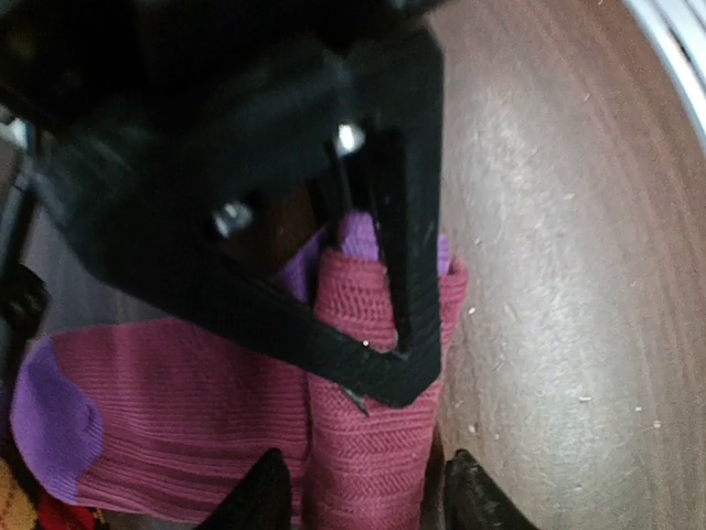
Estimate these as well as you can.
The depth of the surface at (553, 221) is 0.106 metres.
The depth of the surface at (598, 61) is 0.109 metres.
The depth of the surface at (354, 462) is 0.081 metres.
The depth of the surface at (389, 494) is 0.083 metres.
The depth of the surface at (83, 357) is 0.111 metres.
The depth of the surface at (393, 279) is 0.078 metres.
